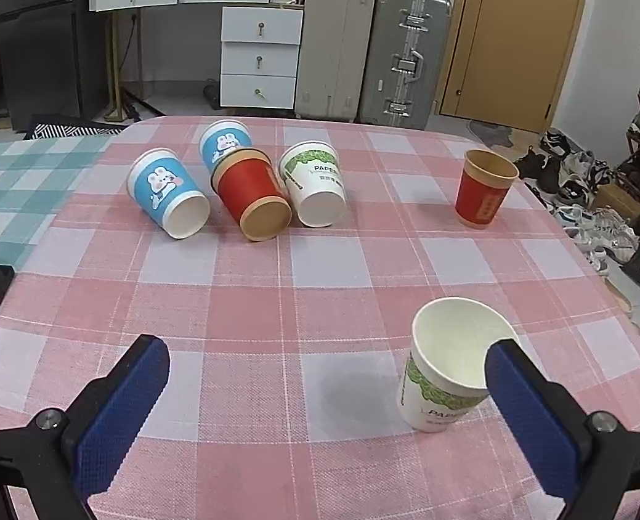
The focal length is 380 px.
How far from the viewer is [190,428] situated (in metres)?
0.244

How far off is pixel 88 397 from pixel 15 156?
3.058 feet

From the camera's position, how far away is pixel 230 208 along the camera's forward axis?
0.402 metres

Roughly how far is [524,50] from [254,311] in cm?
295.7

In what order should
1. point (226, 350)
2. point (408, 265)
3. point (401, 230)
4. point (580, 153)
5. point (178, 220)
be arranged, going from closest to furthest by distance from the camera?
point (226, 350)
point (178, 220)
point (408, 265)
point (401, 230)
point (580, 153)

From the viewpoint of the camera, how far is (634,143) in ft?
5.536

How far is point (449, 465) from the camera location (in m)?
0.240

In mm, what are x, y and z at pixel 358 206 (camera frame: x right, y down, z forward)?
(50, -69, 483)

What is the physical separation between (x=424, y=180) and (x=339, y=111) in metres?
1.406

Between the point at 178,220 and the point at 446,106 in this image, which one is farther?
the point at 446,106

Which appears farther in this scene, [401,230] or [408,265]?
[401,230]

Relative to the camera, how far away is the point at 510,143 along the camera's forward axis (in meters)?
2.329

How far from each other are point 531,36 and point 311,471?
308.9 cm

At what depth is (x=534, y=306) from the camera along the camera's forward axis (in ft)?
1.228

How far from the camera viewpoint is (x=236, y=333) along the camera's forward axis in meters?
0.314

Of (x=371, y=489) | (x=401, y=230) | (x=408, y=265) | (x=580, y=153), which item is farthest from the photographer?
(x=580, y=153)

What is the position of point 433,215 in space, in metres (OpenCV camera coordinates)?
(0.151, -0.058, 0.487)

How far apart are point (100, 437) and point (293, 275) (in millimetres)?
302

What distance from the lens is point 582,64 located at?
2247 mm

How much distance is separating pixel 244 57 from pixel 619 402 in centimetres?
184.0

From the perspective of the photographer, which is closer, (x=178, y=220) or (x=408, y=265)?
(x=178, y=220)

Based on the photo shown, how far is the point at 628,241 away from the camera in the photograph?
1301 mm

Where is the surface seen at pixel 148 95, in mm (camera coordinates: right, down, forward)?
(-1104, -1025, 2074)
